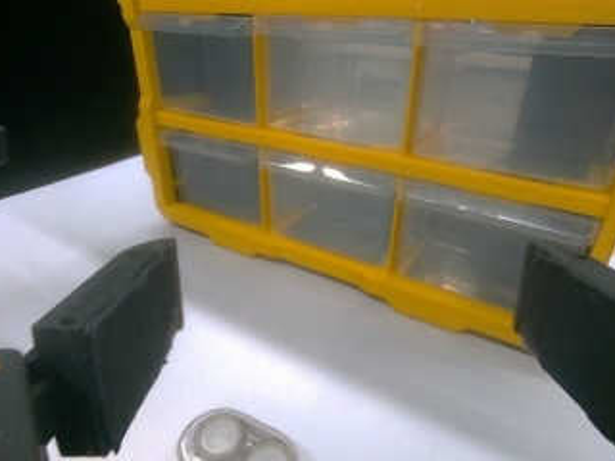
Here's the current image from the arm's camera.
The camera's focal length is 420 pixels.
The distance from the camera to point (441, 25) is twenty-three centimetres.
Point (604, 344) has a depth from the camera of seven centimetres.
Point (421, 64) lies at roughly twenty-five centimetres from the camera.
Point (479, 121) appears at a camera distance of twenty-five centimetres.
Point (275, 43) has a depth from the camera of thirty centimetres.
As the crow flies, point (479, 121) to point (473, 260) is nine centimetres.
